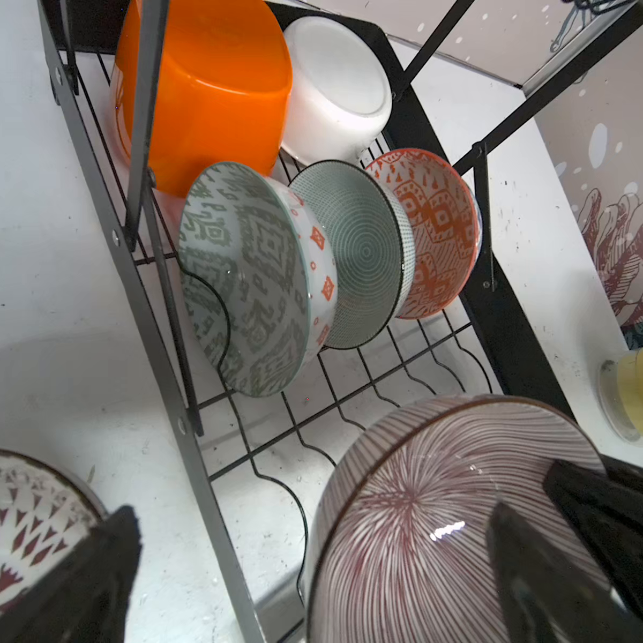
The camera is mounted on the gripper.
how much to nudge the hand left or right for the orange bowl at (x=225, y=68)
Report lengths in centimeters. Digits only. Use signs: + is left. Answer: +4.3
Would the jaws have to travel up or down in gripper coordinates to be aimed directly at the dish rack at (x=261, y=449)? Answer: down
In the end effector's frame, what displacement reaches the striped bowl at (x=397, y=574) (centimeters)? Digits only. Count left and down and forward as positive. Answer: (-3.6, +6.8, +2.6)
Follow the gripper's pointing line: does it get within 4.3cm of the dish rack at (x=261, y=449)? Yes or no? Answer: no
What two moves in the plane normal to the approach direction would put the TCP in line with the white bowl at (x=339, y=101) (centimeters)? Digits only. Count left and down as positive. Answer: (-2.5, -9.9)
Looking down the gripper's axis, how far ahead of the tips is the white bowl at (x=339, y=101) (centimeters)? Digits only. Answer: 24.6
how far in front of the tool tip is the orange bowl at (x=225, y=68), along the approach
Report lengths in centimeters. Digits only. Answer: 16.8
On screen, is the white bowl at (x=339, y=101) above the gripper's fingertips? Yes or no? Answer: yes
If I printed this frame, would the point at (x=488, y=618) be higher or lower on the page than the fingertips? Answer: lower
